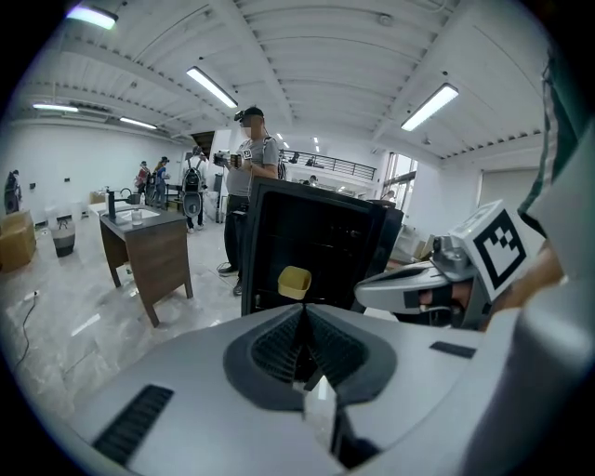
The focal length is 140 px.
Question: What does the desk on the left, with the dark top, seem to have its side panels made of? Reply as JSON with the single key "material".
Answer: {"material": "wood"}

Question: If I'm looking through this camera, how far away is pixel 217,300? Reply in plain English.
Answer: Looks like 114.6 centimeters.

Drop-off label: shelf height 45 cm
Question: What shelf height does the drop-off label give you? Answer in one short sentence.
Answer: The label gives a shelf height of 45 cm.

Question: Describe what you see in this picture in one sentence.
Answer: A gripper is in the foreground of a bright white room, with a small yellow object in front of a dark open box-like unit, a desk to the left and several people standing further back.

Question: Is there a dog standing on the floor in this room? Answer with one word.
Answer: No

